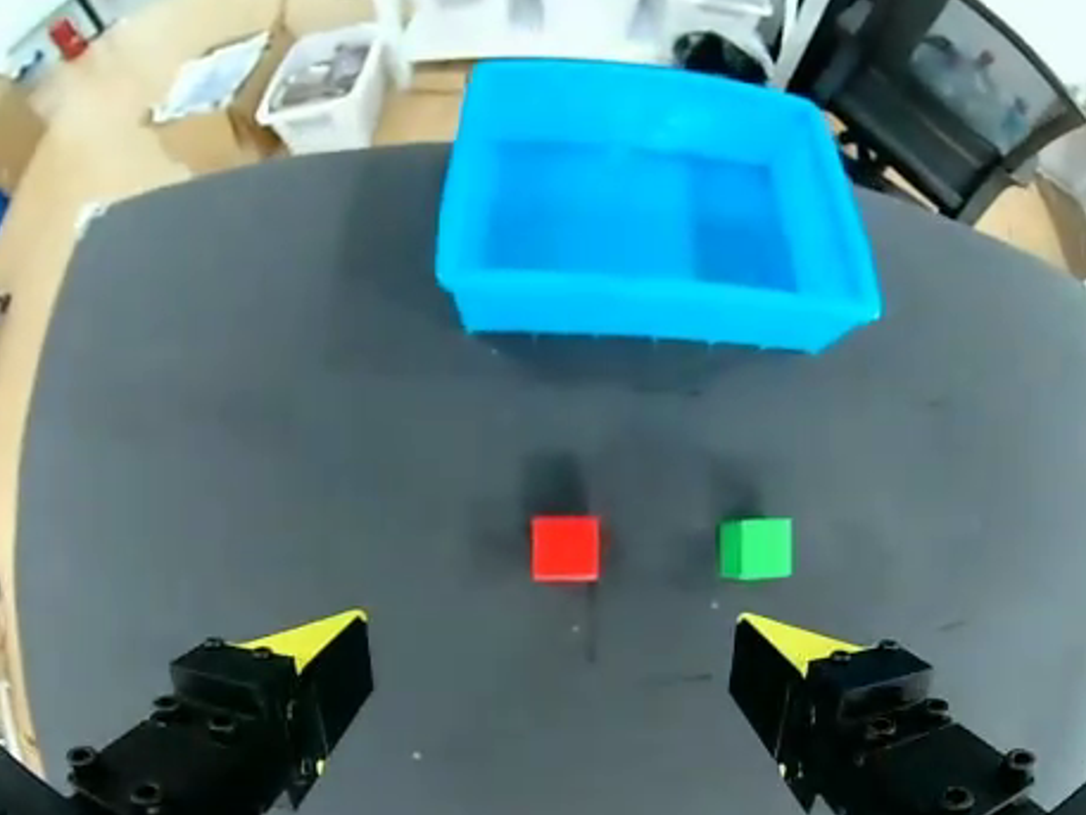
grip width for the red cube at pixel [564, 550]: 3.2 cm
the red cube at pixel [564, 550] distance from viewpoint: 23.1 cm
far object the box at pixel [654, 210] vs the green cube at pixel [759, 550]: the box
